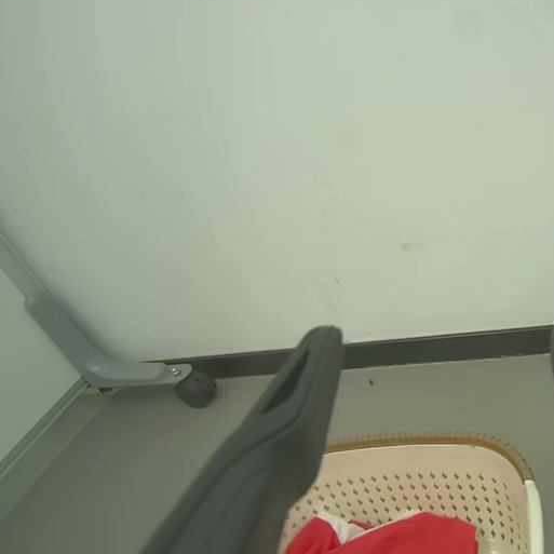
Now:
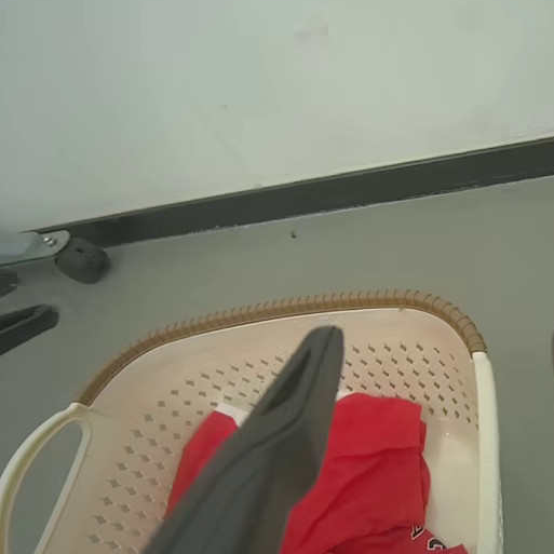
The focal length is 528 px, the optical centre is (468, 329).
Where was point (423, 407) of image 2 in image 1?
[477, 529]
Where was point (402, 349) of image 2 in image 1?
[467, 478]
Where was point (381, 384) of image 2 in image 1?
[446, 506]
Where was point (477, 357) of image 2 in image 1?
[528, 484]
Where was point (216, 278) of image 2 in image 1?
hidden
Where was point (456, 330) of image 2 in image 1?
[511, 464]
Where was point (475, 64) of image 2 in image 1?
[526, 272]
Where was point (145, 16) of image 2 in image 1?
[297, 226]
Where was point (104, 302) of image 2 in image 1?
[211, 425]
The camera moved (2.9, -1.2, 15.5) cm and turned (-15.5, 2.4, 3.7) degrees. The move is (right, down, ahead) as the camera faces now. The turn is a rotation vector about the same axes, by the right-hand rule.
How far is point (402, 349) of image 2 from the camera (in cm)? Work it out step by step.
Same point in image 1: (467, 478)
Lens distortion: small
Without the rotation = (467, 478) rotated by (15.5, -2.4, -3.7) degrees = (450, 332)
Disparity in x = 450 − 402 = 48 px
Pixels from centre = 450 − 468 = -18 px
Depth = (focal length × move right − pixels from centre × move ahead) ÷ disparity = (528 × 2.9 − (-18) × 15.5) ÷ 48 = (1531.2 − (-279)) ÷ 48 = 1810.2 ÷ 48 = 37.7 cm
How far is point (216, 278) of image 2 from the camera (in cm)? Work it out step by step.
Same point in image 1: hidden, so can't triangulate
Estimated depth ≈ 63.2 cm
